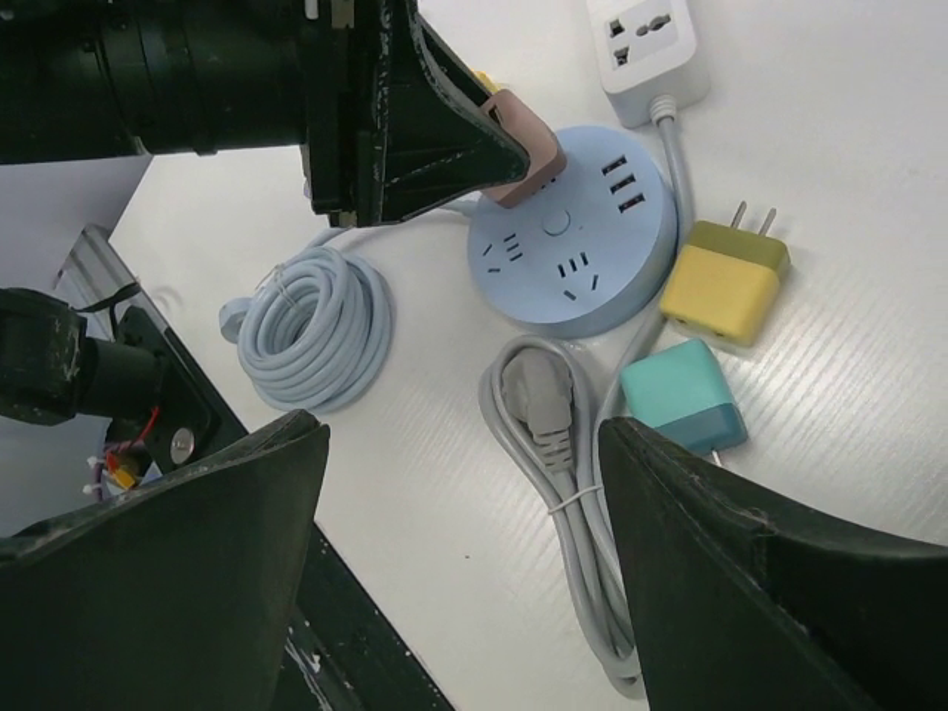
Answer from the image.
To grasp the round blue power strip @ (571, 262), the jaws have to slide right.
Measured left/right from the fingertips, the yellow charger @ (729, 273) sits 11.2 cm right.
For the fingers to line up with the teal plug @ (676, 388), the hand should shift 9.0 cm right.
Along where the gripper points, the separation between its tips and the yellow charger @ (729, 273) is 10.2 cm.
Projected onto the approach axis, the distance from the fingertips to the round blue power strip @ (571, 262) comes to 13.6 cm.
